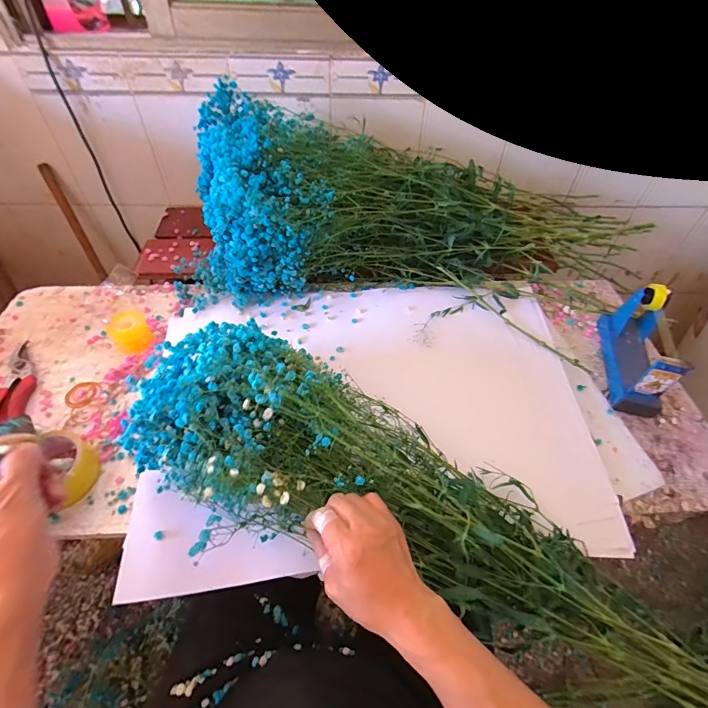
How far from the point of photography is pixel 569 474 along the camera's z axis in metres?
0.551

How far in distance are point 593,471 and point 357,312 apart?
447mm

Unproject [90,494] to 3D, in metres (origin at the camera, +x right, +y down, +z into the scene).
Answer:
(-0.351, 0.187, 0.524)

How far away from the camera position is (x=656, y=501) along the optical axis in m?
0.548

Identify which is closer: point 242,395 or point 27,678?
point 27,678

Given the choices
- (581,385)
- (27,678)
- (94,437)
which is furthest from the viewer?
(581,385)

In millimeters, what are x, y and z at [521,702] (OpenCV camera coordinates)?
(129, 269, 304)

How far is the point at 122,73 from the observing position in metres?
0.795

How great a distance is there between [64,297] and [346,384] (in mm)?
634

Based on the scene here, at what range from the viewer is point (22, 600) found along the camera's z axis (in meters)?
0.292

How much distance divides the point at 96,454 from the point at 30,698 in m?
0.321

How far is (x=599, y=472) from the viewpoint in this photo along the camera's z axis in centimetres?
54.8

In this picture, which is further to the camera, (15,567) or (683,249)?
(683,249)

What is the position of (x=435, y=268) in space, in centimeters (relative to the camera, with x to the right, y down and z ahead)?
(16.4, -17.2, 79.2)

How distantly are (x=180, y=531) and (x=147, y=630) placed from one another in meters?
0.586

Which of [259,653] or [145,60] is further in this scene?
[145,60]

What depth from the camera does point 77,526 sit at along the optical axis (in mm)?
495

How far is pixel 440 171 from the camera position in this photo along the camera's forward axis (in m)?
0.760

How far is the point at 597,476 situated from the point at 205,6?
105.8cm

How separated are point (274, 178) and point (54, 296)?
1.659 ft

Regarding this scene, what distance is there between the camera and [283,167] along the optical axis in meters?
0.654

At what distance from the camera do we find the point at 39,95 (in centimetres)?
82.5

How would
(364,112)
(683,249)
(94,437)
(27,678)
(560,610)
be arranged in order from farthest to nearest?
1. (683,249)
2. (364,112)
3. (94,437)
4. (560,610)
5. (27,678)
